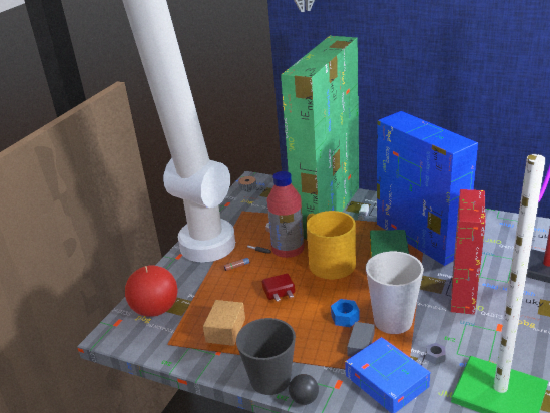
- For the log: distance between the box located at (224,322) and the plug located at (279,287)? (in centimeters)
- 12.0 cm
- What is the distance between the camera and the spot at pixel (300,132)? (in centimeters)
- 105.9 cm
- How far is the nut located at (345,313) from me, looking through this camera? (in centimeters)
- 96.6 cm
- How far back from the lens is the box located at (224,322)? (in centimeters)
- 95.0 cm
- Tell me how far into the scene the spot at pixel (222,279) sits, measured from the camera. (in centimeters)
- 109.3 cm
- Would you say the spot at pixel (481,181) is behind the plug located at (279,287), depth-wise, from the camera's view?
- Yes
- Could you tell me how far apart the nut located at (345,313) and the spot at pixel (221,173) really are? (in centimeters)
- 31.4 cm
- Check the photo: how much farther is the spot at pixel (276,186) than the spot at pixel (179,375)? (in centimeters)
- 16.5 cm
